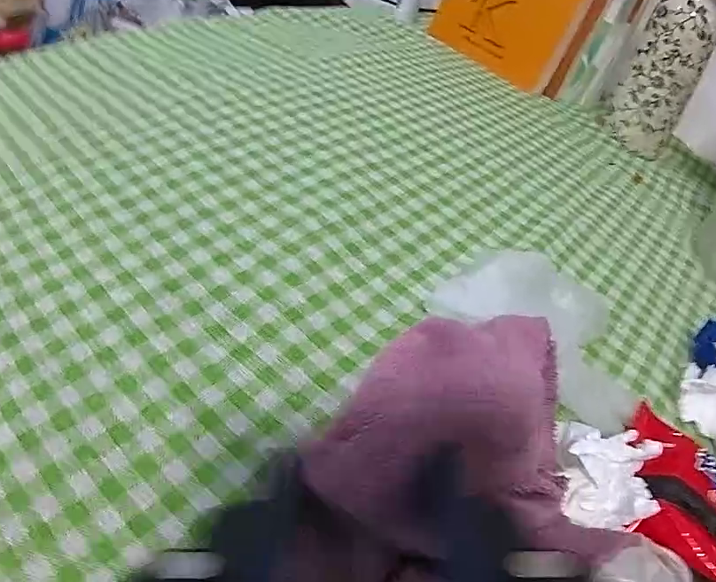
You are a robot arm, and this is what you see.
- What's the range from the camera to pixel (x=15, y=30)?
(A) 12.4 inches
(B) 46.8 inches
(C) 6.4 inches
(D) 24.1 inches
- B
- Could you estimate how far pixel (x=284, y=439) is from the camera?
(A) 1.4 inches
(B) 2.4 inches
(C) 4.0 inches
(D) 6.7 inches
- D
- Going by depth from the camera, is pixel (x=253, y=355) the nearer one relative to pixel (x=265, y=185)?
(A) No
(B) Yes
- B
- how far pixel (x=169, y=190) from pixel (x=317, y=517)
(A) 3.4 inches
(B) 4.9 inches
(C) 10.4 inches
(D) 7.2 inches
- D
- Where along the depth axis is pixel (x=317, y=517), counting from the camera?
(A) 4.7 inches
(B) 7.3 inches
- A
- Camera-to-pixel (x=193, y=222) range?
(A) 14.1 inches
(B) 33.2 inches
(C) 9.2 inches
(D) 21.7 inches
- C
- How far is pixel (x=169, y=190) from where the picture was taken?
(A) 20.2 inches
(B) 9.7 inches
- B
